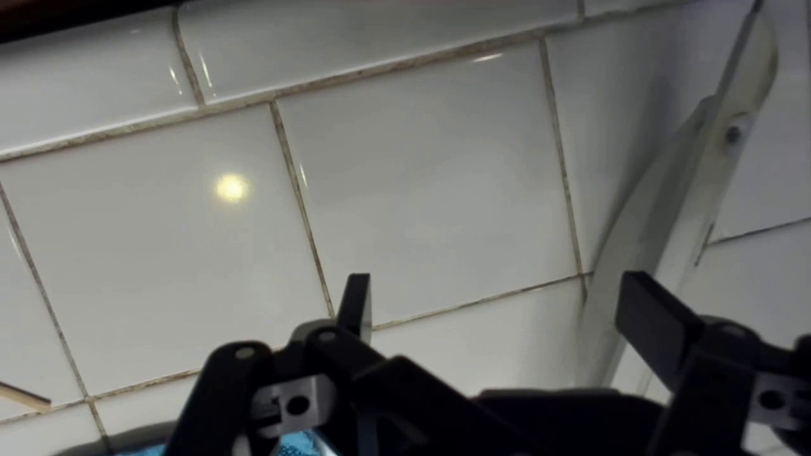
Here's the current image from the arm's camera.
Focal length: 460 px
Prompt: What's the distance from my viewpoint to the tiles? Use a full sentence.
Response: From the lens, the tiles are about 19.8 centimeters away.

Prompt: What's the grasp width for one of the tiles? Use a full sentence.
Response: One of the tiles is roughly 10.9 centimeters across.

